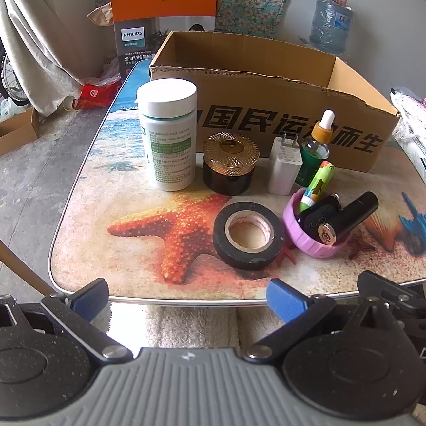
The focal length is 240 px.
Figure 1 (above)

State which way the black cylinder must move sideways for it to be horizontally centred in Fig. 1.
left
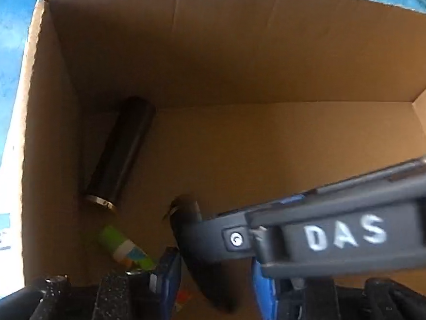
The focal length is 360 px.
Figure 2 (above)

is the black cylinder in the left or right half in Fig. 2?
left
